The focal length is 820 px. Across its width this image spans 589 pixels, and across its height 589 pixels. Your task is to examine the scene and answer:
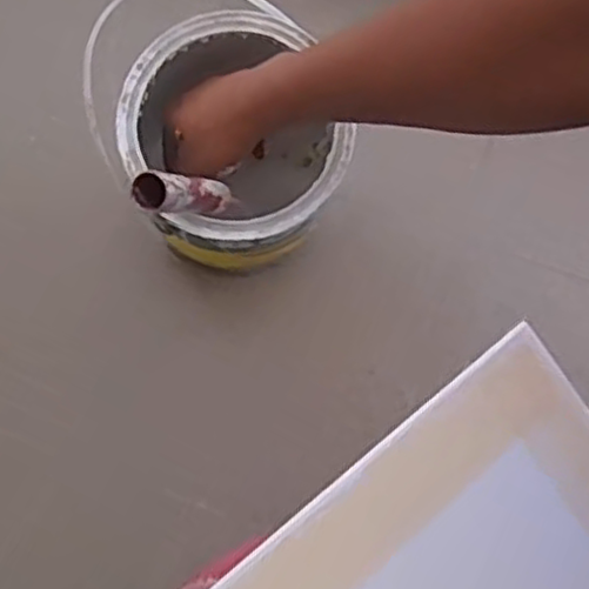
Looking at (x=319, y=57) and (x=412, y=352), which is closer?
(x=319, y=57)

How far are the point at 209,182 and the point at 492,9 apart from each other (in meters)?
0.24

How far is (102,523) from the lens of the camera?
712mm

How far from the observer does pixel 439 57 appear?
1.378ft

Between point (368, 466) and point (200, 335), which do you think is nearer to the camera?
point (368, 466)

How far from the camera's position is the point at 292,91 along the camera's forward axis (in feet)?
1.66

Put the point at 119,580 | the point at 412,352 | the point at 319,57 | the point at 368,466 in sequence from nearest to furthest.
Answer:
the point at 368,466
the point at 319,57
the point at 119,580
the point at 412,352

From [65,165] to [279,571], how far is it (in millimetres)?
587

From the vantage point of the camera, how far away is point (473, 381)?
0.844ft

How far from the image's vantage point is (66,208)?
74.1cm

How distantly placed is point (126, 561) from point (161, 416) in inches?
4.82

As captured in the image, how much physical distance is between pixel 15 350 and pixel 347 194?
13.29 inches

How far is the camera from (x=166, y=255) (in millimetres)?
744

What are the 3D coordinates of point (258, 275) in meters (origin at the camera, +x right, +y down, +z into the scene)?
(-0.034, -0.018, 0.760)

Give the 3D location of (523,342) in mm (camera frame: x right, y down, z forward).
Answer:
(71, 14, 265)

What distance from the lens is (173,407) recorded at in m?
0.74

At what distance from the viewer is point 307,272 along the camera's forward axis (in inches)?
30.24

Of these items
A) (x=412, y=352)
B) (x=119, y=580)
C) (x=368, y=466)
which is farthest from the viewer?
(x=412, y=352)

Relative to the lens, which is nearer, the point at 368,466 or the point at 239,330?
the point at 368,466

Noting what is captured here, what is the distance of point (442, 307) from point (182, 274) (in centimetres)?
24.2

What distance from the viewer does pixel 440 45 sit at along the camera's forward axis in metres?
0.42

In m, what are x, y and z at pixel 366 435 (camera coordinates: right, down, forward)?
(0.062, 0.122, 0.741)

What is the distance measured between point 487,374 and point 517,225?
1.806 feet
